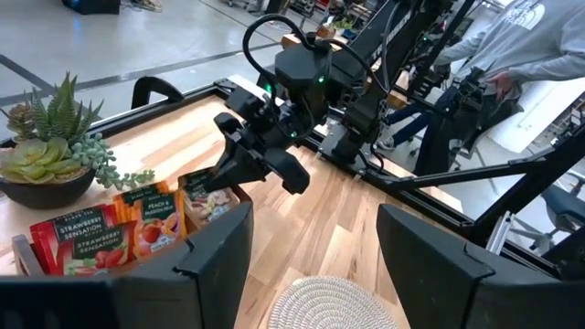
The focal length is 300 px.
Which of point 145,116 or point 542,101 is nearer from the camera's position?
point 145,116

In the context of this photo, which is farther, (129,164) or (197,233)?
(129,164)

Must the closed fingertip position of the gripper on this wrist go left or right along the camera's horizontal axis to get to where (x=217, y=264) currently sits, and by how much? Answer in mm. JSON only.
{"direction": "left", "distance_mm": 28}

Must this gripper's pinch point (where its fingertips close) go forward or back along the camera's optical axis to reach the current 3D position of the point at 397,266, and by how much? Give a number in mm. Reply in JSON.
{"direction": "back", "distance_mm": 19}

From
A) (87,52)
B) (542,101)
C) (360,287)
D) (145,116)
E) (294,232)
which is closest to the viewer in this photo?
(360,287)

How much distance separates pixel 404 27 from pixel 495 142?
4883mm

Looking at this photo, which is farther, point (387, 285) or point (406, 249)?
point (387, 285)

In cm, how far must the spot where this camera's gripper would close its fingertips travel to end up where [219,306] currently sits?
5.0

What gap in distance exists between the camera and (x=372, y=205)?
0.653 m

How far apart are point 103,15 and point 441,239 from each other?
390.5 cm

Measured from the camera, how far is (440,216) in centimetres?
70.3

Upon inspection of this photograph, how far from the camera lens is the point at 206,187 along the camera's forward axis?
1.295ft

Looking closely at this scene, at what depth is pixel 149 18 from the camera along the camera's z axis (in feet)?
11.403

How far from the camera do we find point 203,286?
6.0 cm

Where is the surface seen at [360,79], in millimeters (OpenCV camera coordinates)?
(97, -129, 436)

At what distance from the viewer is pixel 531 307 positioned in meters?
0.047

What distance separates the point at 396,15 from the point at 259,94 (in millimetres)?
481

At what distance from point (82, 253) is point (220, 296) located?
281 millimetres

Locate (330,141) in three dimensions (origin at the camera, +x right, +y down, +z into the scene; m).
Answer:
(0.091, -0.067, 0.759)

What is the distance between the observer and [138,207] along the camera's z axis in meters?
0.328

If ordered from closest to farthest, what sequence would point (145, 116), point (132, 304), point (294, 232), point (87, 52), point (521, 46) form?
point (132, 304)
point (294, 232)
point (145, 116)
point (521, 46)
point (87, 52)

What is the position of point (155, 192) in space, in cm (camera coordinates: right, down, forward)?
(-16.4, 3.0, 34.9)

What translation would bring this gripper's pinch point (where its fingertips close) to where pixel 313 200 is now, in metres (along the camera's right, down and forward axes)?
(0.026, 0.046, 0.470)

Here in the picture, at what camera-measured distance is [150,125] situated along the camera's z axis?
55.8 cm

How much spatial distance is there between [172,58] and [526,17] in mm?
2771

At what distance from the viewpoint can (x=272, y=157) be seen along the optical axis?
0.352 metres

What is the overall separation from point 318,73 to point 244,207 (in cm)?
29.0
